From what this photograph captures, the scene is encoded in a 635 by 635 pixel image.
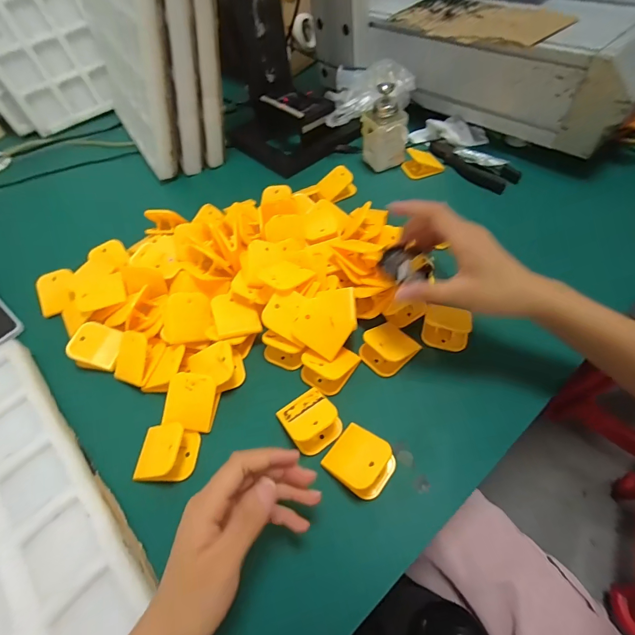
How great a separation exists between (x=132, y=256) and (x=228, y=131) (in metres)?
0.335

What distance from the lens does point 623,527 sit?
0.861 meters

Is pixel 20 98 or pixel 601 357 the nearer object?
pixel 601 357

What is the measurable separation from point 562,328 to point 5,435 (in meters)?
0.528

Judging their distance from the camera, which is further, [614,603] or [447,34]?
[614,603]

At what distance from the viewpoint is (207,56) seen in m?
0.510

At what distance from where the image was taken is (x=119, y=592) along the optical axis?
0.263m

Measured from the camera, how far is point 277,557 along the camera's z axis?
0.287m

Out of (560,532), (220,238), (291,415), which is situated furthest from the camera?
(560,532)

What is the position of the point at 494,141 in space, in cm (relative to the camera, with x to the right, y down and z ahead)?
(29.8, -29.6, 58.9)

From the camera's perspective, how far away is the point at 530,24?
48.6 cm

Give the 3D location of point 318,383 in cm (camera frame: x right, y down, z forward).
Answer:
(0.1, 6.9, 36.9)

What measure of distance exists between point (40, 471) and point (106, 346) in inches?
5.50

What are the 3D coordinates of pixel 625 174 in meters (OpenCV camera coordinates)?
(0.446, -0.206, 0.506)

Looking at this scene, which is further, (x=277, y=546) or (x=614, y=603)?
(x=614, y=603)

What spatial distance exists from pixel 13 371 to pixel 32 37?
0.717m

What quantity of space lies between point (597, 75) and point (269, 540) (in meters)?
0.617

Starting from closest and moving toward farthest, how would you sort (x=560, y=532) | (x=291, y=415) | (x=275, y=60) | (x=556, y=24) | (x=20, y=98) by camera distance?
(x=291, y=415) → (x=556, y=24) → (x=275, y=60) → (x=20, y=98) → (x=560, y=532)

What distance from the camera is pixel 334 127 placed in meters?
0.586

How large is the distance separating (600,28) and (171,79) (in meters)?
0.580

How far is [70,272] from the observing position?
47.3 centimetres

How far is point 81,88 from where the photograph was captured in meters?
0.751

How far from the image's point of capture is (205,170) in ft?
2.070
